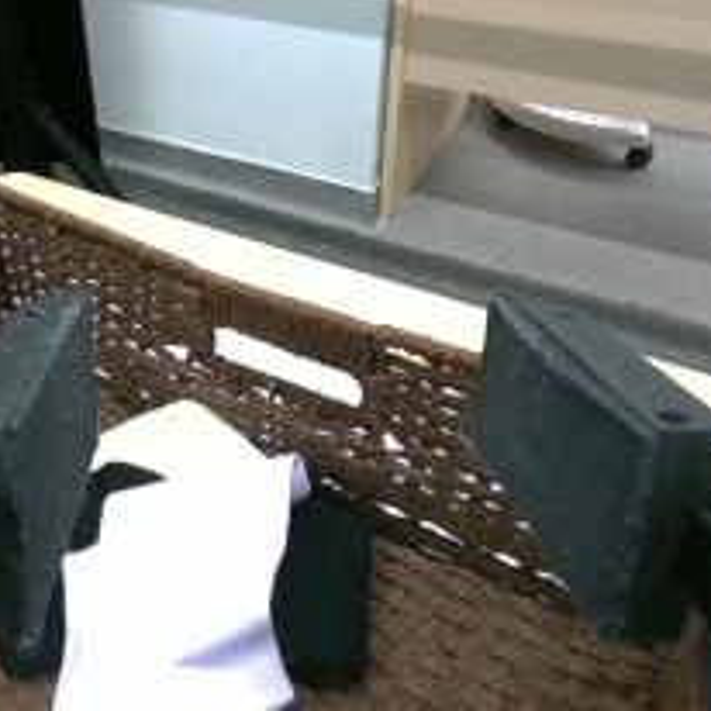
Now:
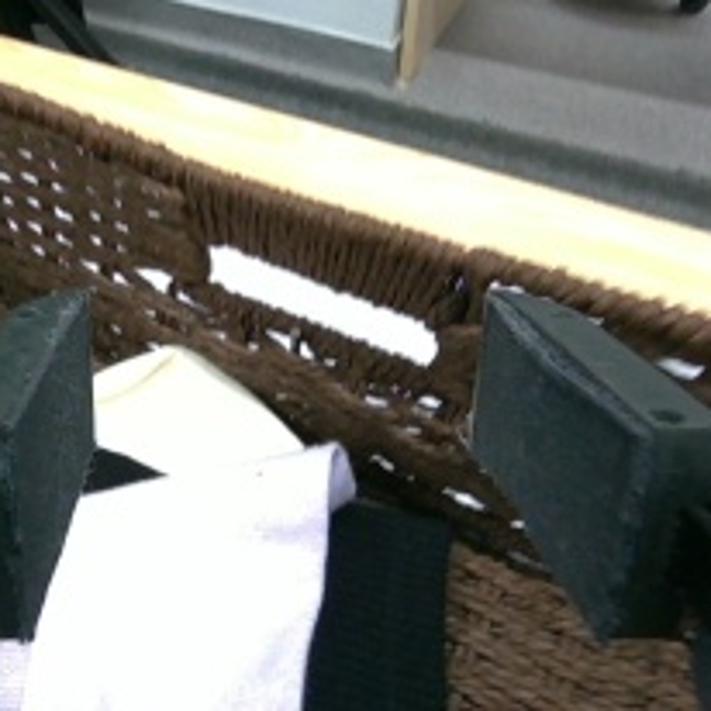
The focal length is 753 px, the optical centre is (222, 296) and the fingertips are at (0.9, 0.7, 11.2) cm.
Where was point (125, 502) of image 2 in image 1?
[136, 500]
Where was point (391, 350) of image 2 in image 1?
[333, 396]
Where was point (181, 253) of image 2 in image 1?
[196, 332]
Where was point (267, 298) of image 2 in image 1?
[253, 364]
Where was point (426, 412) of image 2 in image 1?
[357, 438]
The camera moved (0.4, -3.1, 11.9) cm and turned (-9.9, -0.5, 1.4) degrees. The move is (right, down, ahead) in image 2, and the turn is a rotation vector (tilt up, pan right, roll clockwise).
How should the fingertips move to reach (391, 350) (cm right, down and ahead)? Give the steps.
Match in image 1: (333, 396)
Lens distortion: small
Corrected for the turn = (333, 396) rotated by (9.9, 0.5, -1.4) degrees = (340, 263)
Parallax in y = 263 - 350 = -87 px
Pixels from centre = 263 - 296 = -33 px
Depth = (focal length * move down - pixels from centre * move ahead) / parallax = (753 * (-3.1) - (-33) * 11.9) / (-87) = (-2334.3 - (-392.7)) / (-87) = -1941.6 / (-87) = 22.3 cm
Right of the camera = (x - centre x) * depth / focal length = (391 - 222) * 22.3 / 753 = 5.0 cm
Down from the camera = (y - centre y) * depth / focal length = (350 - 296) * 22.3 / 753 = 1.6 cm
From the fingertips = (right, down, depth) - fingertips = (5.0, 1.6, 22.3) - (0.9, 0.7, 11.2) = (4.1, 0.9, 11.1) cm
Between the fingers? no
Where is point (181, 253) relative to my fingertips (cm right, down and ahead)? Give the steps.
Match in image 1: (196, 332)
Lens distortion: small
Corrected for the turn = (196, 332) rotated by (9.9, 0.5, -1.4) degrees = (202, 202)
Parallax in y = 202 - 253 = -51 px
Pixels from centre = 202 - 296 = -94 px
Depth = (focal length * move down - pixels from centre * move ahead) / parallax = (753 * (-3.1) - (-94) * 11.9) / (-51) = (-2334.3 - (-1118.6)) / (-51) = -1215.7 / (-51) = 23.8 cm
Right of the camera = (x - centre x) * depth / focal length = (181 - 222) * 23.8 / 753 = -1.3 cm
Down from the camera = (y - centre y) * depth / focal length = (253 - 296) * 23.8 / 753 = -1.4 cm
From the fingertips = (right, down, depth) - fingertips = (-1.3, -1.4, 23.8) - (0.9, 0.7, 11.2) = (-2.2, -2.1, 12.6) cm
Between the fingers? no
